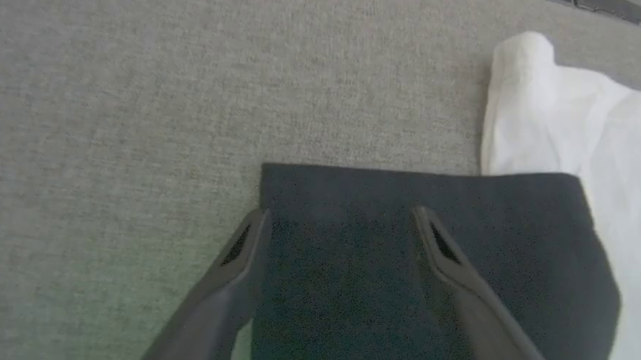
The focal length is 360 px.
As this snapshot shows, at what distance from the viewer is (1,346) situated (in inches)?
3.75

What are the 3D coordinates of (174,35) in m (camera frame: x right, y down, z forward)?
(-0.052, -0.051, 0.128)

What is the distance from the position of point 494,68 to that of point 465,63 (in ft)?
0.05

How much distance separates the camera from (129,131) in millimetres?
116

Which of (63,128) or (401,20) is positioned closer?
(63,128)

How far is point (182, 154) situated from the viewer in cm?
11.7

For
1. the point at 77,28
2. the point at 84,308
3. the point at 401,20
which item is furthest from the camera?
the point at 401,20

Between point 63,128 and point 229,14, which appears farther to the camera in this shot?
point 229,14

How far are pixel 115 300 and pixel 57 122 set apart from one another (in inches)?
2.38

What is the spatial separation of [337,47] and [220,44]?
4.3cm

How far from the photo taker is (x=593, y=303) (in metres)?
0.12

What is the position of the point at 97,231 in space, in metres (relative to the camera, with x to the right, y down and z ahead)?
(-0.068, 0.016, 0.107)

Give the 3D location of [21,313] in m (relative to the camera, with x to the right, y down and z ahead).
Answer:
(-0.086, 0.038, 0.098)

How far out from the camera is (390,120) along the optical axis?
13.1 centimetres

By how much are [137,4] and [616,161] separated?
7.90 inches

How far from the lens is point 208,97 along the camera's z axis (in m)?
0.12

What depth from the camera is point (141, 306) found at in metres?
0.10

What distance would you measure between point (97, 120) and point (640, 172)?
21.3 centimetres

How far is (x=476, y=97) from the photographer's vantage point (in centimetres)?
14.3

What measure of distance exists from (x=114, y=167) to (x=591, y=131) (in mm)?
186

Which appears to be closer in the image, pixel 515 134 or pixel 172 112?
pixel 172 112

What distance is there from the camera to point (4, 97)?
0.11 metres

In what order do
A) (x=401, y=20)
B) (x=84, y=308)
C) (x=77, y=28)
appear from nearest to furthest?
(x=84, y=308), (x=77, y=28), (x=401, y=20)
